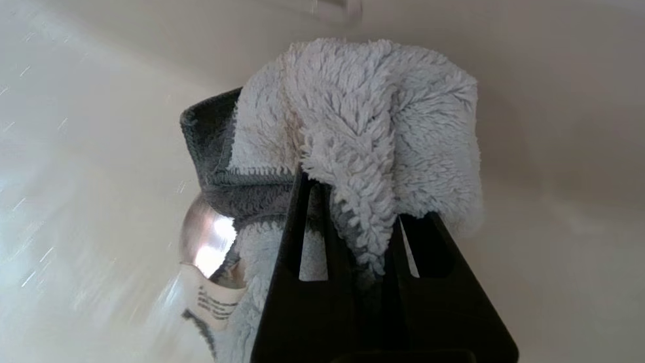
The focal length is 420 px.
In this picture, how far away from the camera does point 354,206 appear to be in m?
0.097

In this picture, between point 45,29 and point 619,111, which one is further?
point 45,29

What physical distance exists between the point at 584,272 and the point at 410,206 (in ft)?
0.461

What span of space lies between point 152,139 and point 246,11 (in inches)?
4.65

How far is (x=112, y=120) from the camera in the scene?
0.262 m

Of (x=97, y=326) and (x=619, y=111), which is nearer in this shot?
(x=619, y=111)

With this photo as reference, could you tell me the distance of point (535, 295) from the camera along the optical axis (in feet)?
0.664

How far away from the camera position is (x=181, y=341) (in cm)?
23.6

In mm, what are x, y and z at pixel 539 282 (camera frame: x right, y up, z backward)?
(104, -48, -202)

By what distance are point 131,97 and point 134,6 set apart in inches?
2.71

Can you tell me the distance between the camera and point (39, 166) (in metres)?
0.259

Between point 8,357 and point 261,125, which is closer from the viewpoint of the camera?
point 261,125

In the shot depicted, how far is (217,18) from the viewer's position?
189 millimetres

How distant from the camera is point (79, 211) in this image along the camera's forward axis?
0.840 ft

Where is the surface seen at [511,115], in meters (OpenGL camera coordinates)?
(0.073, 0.026, -0.162)

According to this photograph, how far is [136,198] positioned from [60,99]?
0.272ft

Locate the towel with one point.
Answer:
[372,123]

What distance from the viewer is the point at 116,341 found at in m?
0.240
